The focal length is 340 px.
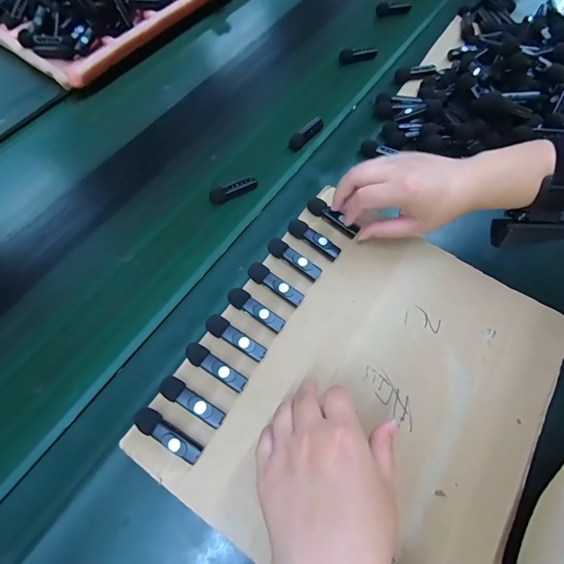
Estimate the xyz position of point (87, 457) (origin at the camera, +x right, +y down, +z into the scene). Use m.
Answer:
(-0.185, 0.167, 0.319)

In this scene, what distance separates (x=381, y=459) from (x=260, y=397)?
0.122 meters

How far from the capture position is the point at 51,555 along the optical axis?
0.904ft

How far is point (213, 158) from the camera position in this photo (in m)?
0.469

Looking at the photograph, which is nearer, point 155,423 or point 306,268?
point 155,423

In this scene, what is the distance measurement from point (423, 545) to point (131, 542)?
24.2cm

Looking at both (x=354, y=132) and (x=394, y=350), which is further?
(x=354, y=132)

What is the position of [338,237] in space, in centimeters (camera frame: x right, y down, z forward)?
(6.5, -5.1, 38.7)

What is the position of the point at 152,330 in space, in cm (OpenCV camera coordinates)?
(-15.0, 5.6, 38.9)

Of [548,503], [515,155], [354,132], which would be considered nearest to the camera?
[548,503]

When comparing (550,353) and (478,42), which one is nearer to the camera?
(550,353)

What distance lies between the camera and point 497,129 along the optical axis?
1.443 ft

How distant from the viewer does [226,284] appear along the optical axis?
387 millimetres

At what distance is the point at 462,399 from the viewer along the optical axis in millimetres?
315

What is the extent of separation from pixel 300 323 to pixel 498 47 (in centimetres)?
53.3

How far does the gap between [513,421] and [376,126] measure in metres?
0.406

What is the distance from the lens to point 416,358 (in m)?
0.330

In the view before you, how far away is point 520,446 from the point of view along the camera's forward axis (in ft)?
0.981

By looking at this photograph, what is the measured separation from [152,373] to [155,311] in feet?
0.245

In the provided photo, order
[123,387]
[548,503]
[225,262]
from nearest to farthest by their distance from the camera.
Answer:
[548,503], [123,387], [225,262]

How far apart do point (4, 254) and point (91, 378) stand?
0.393 meters

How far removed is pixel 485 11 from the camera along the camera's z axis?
0.605 meters

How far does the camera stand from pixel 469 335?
13.51 inches
